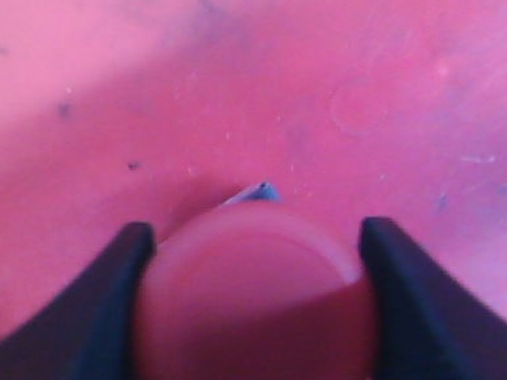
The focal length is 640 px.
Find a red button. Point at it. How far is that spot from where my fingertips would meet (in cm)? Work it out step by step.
Where the fingertips would meet: at (263, 263), depth ~ 12.0 cm
Red button: at (254, 310), depth ~ 9.7 cm
Forward = object depth - fingertip depth = 9.7 - 12.0 = -2.3 cm
Right of the fingertips ~ -0.1 cm
Down from the fingertips ~ 0.1 cm
Straight-line distance = sqrt(forward**2 + right**2 + down**2) = sqrt((-2.3)**2 + (-0.1)**2 + 0.1**2) = 2.3 cm
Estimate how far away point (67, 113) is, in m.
0.190
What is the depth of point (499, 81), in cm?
19.5
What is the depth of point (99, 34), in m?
0.195
